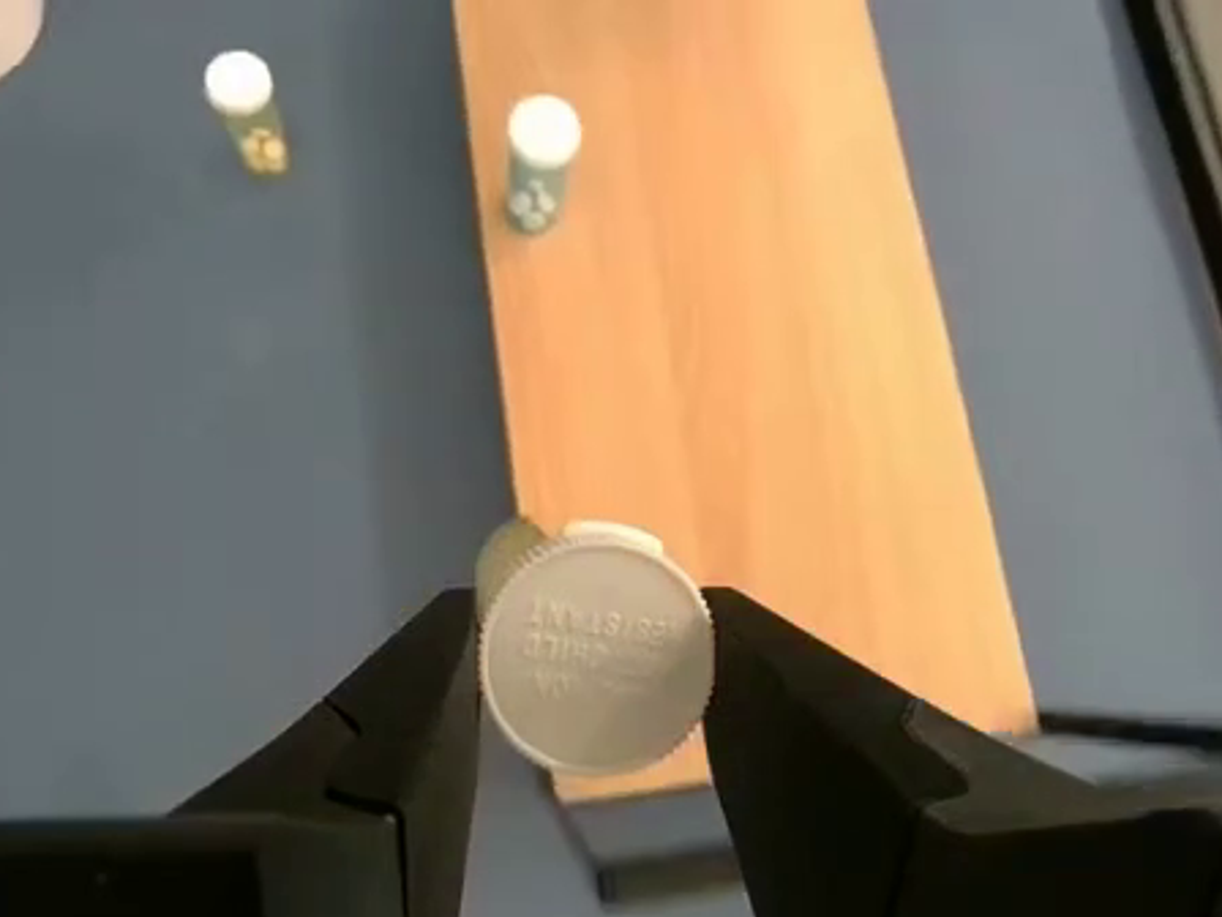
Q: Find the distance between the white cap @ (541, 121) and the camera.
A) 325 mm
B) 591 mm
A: A
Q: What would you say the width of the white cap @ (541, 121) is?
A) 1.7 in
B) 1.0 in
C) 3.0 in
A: B
